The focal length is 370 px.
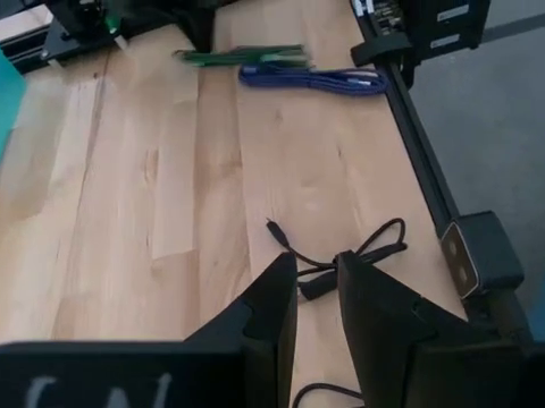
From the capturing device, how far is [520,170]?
3.633 ft

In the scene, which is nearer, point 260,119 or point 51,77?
point 260,119

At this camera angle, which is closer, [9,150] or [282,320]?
[282,320]

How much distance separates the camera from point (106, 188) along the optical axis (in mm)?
396

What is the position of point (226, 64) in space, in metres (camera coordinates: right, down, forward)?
(-0.054, -0.167, 0.440)

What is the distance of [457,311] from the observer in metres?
0.25

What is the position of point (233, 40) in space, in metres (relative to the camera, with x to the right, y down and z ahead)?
(-0.048, -0.204, 0.460)

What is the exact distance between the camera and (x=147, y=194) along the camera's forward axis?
376 millimetres

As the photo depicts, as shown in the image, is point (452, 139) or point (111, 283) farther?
point (452, 139)

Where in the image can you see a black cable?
(383, 252)

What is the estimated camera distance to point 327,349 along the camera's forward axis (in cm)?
25.8

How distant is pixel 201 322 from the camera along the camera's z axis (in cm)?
29.4

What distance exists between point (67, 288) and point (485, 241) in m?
0.35

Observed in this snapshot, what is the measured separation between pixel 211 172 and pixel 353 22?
0.24 metres

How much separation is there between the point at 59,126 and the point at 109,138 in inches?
3.61

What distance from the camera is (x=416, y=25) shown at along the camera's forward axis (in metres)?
0.54

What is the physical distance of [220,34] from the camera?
18.60 inches

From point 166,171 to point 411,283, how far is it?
0.26 m
